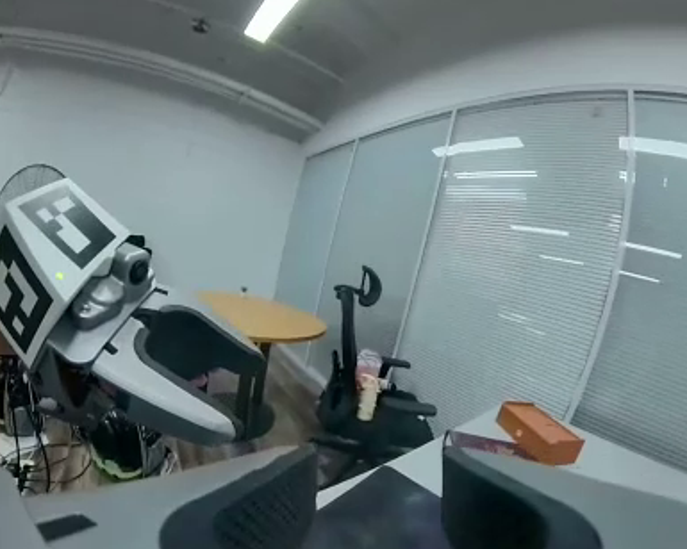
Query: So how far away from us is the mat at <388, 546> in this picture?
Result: 25.9 cm
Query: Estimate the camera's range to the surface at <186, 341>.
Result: 20.8 cm
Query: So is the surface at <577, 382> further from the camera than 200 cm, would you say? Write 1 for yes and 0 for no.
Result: 0
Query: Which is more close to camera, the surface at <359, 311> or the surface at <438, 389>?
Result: the surface at <438, 389>
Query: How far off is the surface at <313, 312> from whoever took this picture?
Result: 265.4 cm
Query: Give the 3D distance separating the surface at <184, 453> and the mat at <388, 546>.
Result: 138.3 cm
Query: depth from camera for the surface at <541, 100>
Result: 121.0 cm
